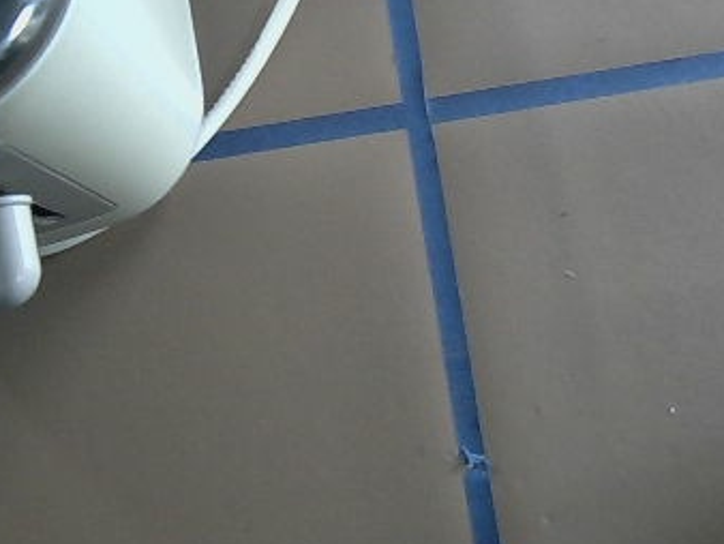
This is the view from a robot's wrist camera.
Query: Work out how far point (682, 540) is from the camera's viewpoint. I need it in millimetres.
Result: 374
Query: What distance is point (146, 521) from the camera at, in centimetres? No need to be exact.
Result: 38
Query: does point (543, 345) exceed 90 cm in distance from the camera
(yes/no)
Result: No.
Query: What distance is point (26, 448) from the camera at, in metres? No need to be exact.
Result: 0.38
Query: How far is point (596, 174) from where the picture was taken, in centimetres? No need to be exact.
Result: 38
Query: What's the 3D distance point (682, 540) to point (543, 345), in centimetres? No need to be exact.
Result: 9
